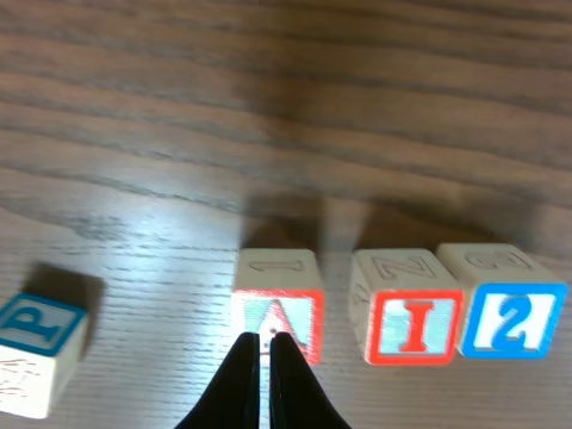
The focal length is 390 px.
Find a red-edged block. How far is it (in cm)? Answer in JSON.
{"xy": [416, 315], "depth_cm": 12.4}
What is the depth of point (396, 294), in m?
0.122
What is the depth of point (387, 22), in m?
0.123
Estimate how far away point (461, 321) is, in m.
0.127
